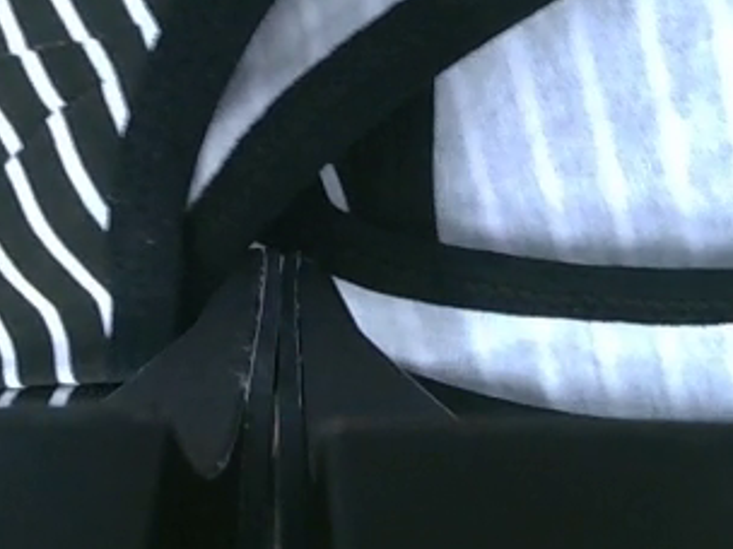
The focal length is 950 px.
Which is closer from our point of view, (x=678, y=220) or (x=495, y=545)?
(x=495, y=545)

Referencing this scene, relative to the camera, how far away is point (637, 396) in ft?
0.50

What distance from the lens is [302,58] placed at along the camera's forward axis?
5.38 inches

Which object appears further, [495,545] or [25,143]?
[25,143]

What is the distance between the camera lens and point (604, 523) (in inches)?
1.33

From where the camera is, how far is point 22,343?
169mm

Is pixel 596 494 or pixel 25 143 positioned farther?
pixel 25 143

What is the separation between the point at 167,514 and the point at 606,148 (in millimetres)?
109

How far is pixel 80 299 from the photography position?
163 millimetres

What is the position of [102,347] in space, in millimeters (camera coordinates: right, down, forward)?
(-46, 13, 166)

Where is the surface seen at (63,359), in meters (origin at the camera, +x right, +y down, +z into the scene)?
(-0.054, 0.015, 0.168)

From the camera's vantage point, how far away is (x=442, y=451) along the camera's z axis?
0.04 m

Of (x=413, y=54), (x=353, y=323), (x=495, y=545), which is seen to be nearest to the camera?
(x=495, y=545)

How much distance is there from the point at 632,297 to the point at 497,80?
0.129ft

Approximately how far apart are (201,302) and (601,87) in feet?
0.23

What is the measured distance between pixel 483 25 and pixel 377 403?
67 mm

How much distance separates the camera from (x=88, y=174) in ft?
0.50

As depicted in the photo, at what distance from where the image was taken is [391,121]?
0.14 metres

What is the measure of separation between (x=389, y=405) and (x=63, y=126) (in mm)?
89

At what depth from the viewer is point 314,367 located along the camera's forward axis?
0.10 meters

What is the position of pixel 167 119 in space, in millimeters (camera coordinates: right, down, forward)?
(-31, -24, 144)

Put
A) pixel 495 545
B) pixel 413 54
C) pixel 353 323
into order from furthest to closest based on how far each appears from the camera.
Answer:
pixel 413 54 > pixel 353 323 > pixel 495 545
